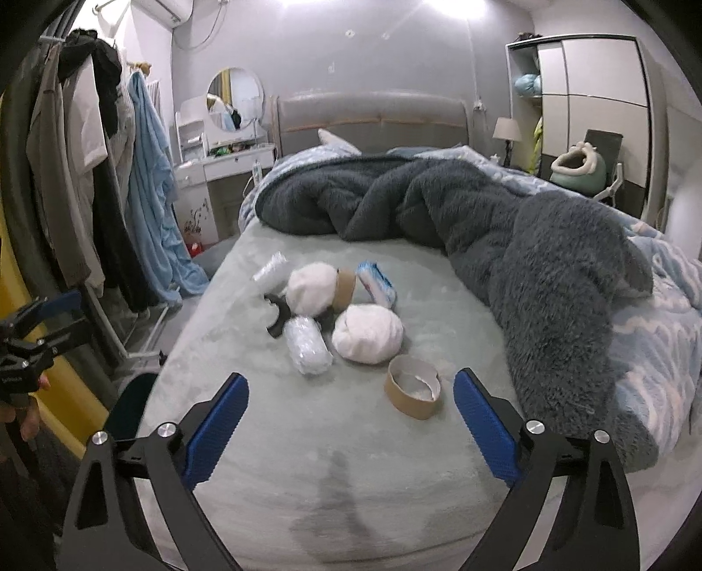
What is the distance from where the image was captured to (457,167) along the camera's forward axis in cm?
38.8

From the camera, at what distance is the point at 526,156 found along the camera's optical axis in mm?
1904

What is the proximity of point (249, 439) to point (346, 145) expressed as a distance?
5.121ft

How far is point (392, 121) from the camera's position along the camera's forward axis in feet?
5.334

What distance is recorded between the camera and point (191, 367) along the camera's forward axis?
0.839ft

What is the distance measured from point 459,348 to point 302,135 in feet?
5.854

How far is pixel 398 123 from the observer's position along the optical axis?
64.36 inches

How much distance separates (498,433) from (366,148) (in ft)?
6.320

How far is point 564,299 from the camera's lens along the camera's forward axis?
13.9 cm

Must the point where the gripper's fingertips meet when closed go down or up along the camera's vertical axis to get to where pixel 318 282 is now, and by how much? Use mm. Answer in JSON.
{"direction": "up", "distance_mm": 51}

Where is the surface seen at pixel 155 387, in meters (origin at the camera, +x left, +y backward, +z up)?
(0.221, -0.235, -0.103)

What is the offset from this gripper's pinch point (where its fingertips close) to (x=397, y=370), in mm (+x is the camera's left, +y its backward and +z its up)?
(-41, -103, -30)

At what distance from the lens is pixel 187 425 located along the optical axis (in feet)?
0.228

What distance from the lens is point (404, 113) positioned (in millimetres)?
1613

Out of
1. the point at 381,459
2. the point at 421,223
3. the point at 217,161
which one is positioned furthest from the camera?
the point at 217,161

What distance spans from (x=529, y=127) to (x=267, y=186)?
261.4cm

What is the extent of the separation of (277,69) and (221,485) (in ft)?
7.378

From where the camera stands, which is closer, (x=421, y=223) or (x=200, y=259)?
(x=421, y=223)

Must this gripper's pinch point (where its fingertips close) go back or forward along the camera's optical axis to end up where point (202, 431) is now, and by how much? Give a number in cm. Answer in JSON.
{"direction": "back", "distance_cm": 6.1}

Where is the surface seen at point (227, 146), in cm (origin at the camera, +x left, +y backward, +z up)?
(87.8, -156.4, 106.7)

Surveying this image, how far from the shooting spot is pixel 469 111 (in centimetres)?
169.0

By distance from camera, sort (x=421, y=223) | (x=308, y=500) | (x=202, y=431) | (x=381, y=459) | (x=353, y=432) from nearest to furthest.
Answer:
(x=202, y=431)
(x=308, y=500)
(x=381, y=459)
(x=353, y=432)
(x=421, y=223)

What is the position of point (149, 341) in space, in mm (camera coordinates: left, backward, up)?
(848, -897, -189)

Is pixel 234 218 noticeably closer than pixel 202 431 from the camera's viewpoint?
No

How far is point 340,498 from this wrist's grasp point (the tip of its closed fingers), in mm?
99

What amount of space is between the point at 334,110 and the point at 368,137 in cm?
31.9
